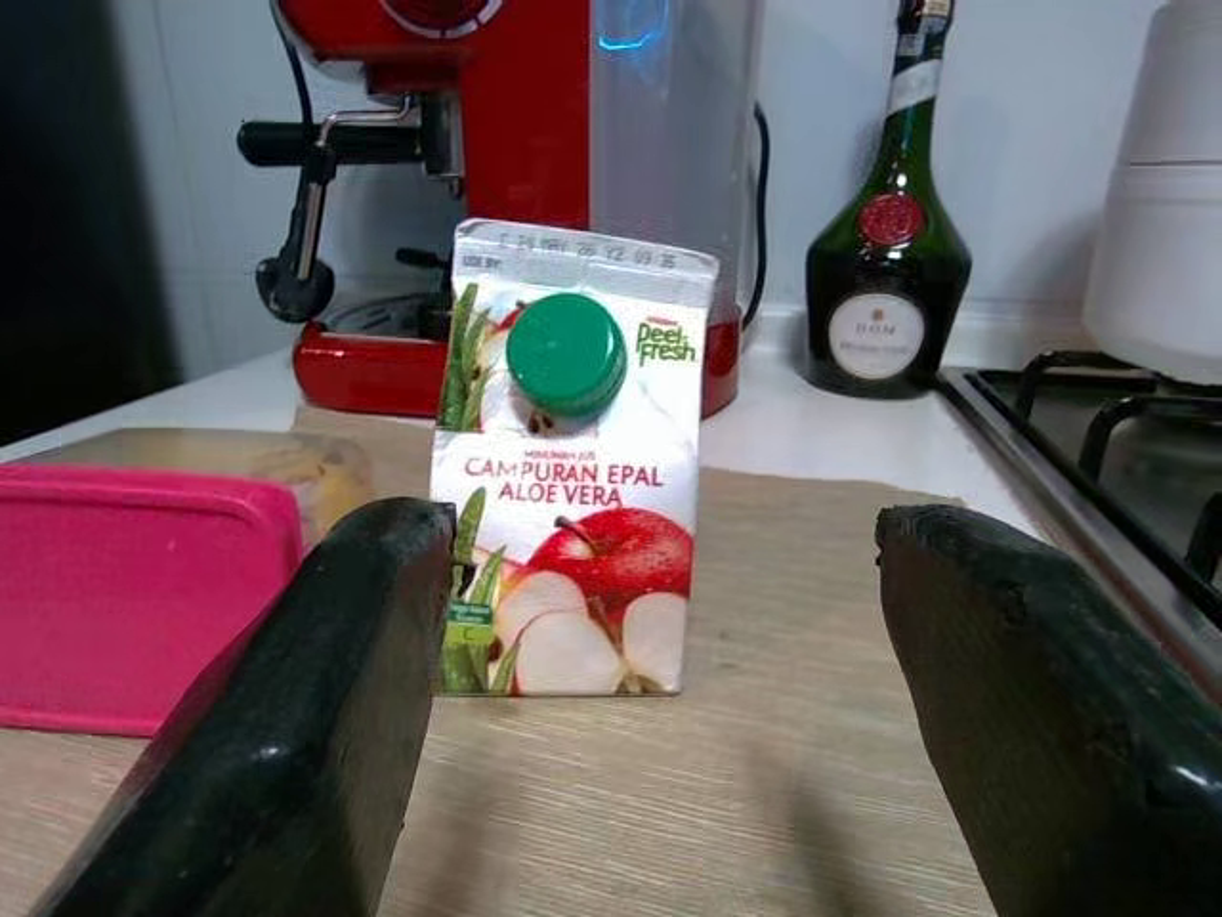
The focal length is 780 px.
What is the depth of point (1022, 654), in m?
0.068
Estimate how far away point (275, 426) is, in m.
0.425
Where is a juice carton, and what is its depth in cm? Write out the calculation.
Pixel: (575, 480)
Edge pixels: (547, 694), (585, 231)
Size in the image = √((585 - 547)² + (694 - 231)²) = 465 px
Real size ≈ 11.7 cm
Distance from the camera = focal length × real size / size in the image = 780 × 11.7 / 465 = 19.6 cm
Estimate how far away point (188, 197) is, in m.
0.662
